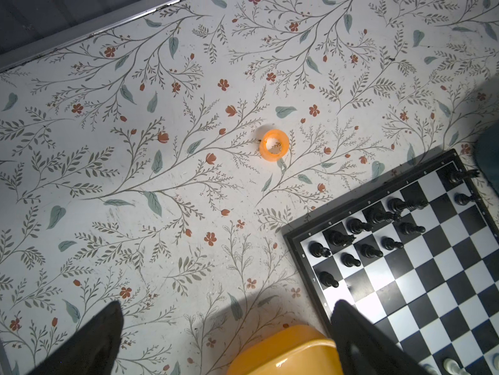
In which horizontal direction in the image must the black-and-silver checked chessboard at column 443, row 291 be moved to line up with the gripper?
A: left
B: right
A

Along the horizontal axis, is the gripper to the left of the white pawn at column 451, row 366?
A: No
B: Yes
B

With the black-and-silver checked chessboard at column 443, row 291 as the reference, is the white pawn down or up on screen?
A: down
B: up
A

